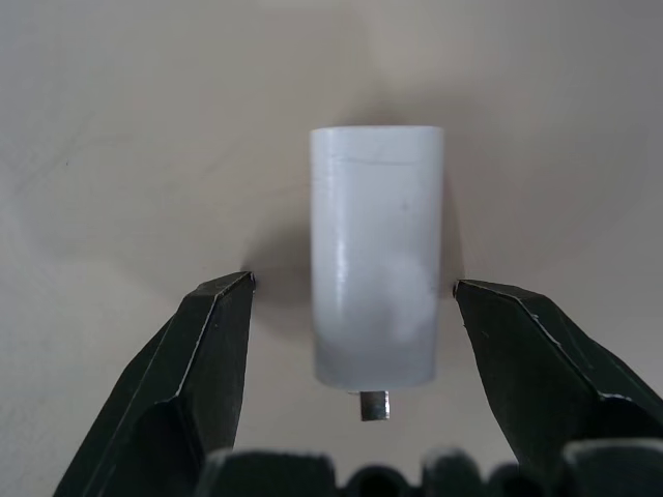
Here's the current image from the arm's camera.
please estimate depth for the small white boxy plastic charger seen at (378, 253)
The small white boxy plastic charger seen at (378, 253) sits about 0.082 m away.
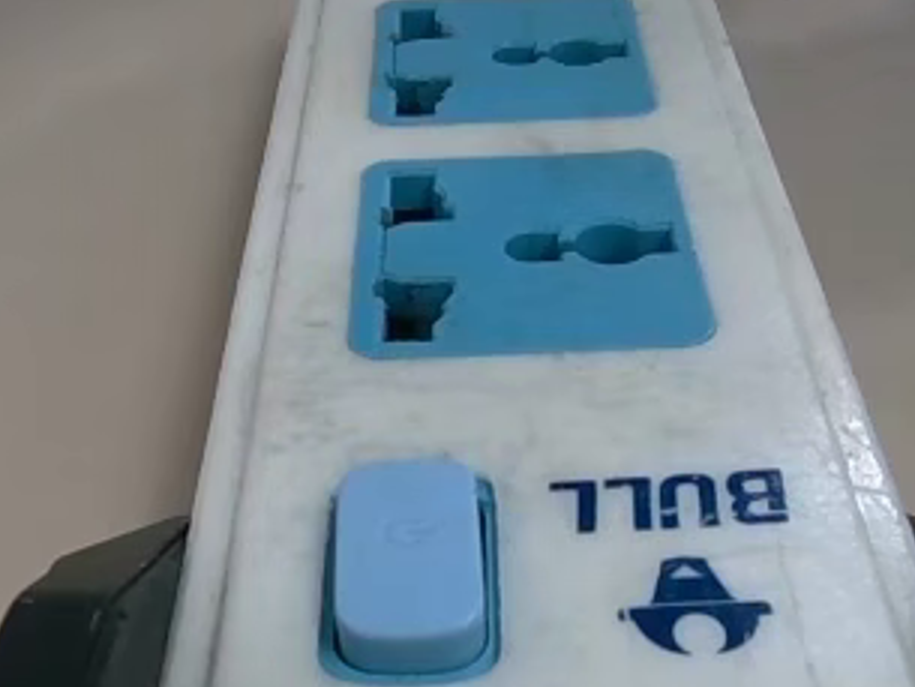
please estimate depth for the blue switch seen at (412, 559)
The blue switch seen at (412, 559) sits about 0.082 m away.
